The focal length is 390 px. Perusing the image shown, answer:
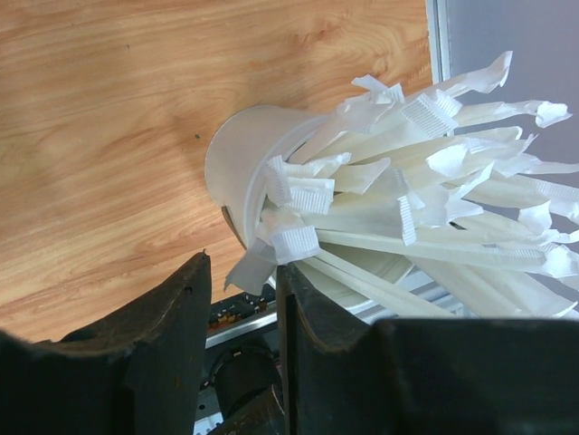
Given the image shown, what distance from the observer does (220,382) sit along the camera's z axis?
1.173 ft

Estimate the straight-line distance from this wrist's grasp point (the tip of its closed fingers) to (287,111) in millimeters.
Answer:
150

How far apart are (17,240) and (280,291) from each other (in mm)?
270

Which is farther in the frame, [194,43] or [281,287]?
[194,43]

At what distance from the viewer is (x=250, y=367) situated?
0.347 m

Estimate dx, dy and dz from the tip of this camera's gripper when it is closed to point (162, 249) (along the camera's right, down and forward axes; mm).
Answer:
(-91, 11, 179)

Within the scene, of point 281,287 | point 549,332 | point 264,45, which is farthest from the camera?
point 264,45

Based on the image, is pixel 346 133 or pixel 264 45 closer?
pixel 346 133

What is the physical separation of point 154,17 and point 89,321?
0.253 m

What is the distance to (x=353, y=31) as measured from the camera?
1.086 feet

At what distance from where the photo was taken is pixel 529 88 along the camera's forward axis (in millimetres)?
360

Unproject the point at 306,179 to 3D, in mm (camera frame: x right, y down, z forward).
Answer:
(5, -11, 113)

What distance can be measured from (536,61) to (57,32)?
1.257ft

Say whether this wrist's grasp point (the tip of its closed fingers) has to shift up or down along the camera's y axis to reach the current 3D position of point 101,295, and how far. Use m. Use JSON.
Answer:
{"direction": "down", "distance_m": 0.050}

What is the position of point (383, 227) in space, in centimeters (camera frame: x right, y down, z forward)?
(3.0, 0.3, 12.8)

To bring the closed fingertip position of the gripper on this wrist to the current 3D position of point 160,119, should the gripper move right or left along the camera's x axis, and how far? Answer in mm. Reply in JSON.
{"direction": "left", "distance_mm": 83}

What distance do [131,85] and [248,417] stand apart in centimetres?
25.8

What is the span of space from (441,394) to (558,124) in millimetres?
394

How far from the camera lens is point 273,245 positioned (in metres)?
0.116

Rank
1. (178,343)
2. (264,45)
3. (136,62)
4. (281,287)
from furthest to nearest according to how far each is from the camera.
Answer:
(264,45) > (136,62) > (281,287) > (178,343)

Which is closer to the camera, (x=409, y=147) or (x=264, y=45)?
(x=409, y=147)

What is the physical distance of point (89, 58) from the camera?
0.878ft

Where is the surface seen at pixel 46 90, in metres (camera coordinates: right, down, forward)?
(-0.175, -0.092, 0.263)

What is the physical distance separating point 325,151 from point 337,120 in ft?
0.033

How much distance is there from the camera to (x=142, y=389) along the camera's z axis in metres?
0.065

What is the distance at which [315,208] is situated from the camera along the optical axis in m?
0.117

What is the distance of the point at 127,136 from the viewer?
0.292 metres
